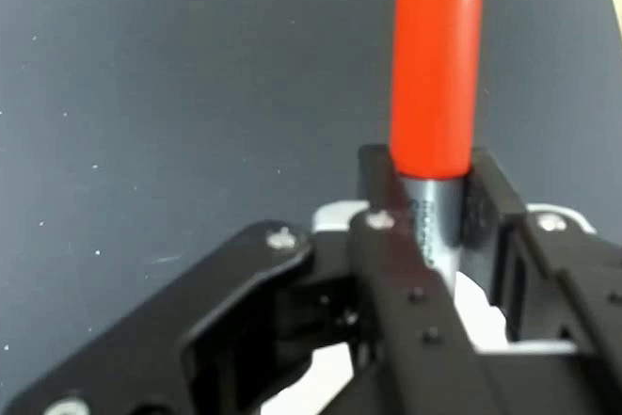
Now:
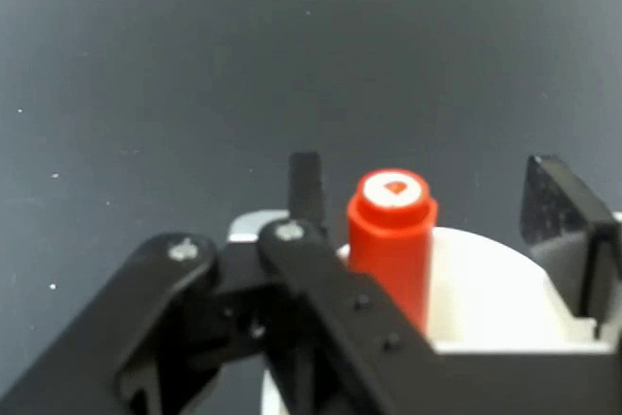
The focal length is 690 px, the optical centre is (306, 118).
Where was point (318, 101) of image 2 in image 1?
[303, 100]
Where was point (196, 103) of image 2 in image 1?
[204, 104]
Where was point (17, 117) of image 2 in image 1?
[65, 119]
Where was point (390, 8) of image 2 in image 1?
[366, 14]
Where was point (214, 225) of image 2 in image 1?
[220, 205]
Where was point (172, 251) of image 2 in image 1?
on the gripper
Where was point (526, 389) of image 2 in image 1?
on the gripper
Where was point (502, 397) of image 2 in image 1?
on the gripper
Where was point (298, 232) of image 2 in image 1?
on the gripper
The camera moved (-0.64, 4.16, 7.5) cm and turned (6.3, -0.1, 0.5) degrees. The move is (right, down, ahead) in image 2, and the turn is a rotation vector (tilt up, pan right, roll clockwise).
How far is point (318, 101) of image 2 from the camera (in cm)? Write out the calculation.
Same point in image 1: (303, 100)
Lens distortion: small
Corrected for the turn = (303, 100) rotated by (-6.3, 0.1, -0.5) degrees = (304, 176)
Shift in y = 176 - 101 = 75 px
Pixels from centre = 176 - 118 = 58 px
Depth = (focal length * move down - pixels from centre * move ahead) / shift = (690 * 4.16 - 58 * 7.5) / 75 = (2870.4 - 435) / 75 = 2435.4 / 75 = 32.5 cm
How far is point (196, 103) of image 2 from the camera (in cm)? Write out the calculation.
Same point in image 1: (204, 104)
Lens distortion: small
Corrected for the turn = (204, 104) rotated by (-6.3, 0.1, -0.5) degrees = (205, 181)
Shift in y = 181 - 103 = 78 px
Pixels from centre = 181 - 118 = 63 px
Depth = (focal length * move down - pixels from centre * move ahead) / shift = (690 * 4.16 - 63 * 7.5) / 78 = (2870.4 - 472.5) / 78 = 2397.9 / 78 = 30.7 cm
